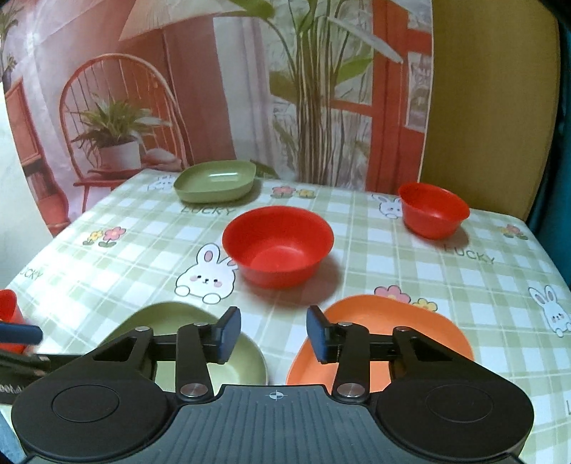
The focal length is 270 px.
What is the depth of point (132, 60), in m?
0.407
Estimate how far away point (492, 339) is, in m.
0.200
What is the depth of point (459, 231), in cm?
35.8
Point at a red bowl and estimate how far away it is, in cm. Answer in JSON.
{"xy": [278, 247], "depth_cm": 32.9}
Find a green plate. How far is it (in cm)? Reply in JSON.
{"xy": [211, 181], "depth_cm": 50.8}
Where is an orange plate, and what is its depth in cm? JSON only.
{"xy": [379, 314], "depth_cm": 22.9}
